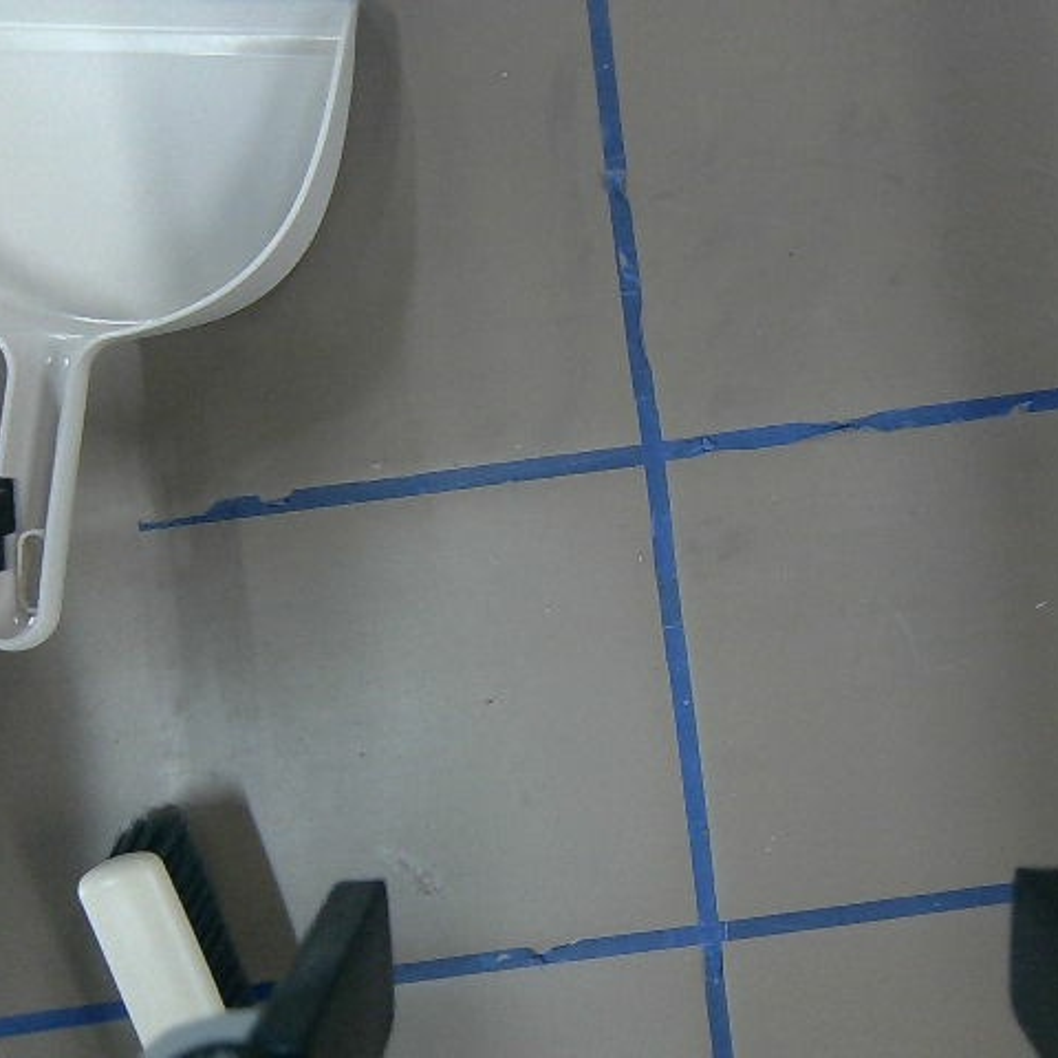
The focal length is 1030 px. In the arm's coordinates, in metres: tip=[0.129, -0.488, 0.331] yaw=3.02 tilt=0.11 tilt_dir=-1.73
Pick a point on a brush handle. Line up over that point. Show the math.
Brush handle: pixel (131, 902)
Spot straight below the gripper: (643, 644)
Gap right in the image ≈ -0.230 m
Gap up in the image ≈ -0.103 m
Image right, in the arm's axes = (cos(yaw), sin(yaw)) = (cos(3.02), sin(3.02)) = (-0.993, 0.121)
Image up, in the arm's axes = (-sin(yaw), cos(yaw)) = (-0.121, -0.993)
Move = gap right · image right + gap up · image up = -0.230 · (-0.993, 0.121) + (-0.103) · (-0.121, -0.993) = (0.241, 0.074) m
Target = tip + move = (0.129, -0.488) + (0.241, 0.074) = (0.370, -0.414) m
Distance to move = √(0.241² + 0.074²) = 0.252 m
Already lined up (within 0.02 m)? 0.252 ≥ 0.02, so no
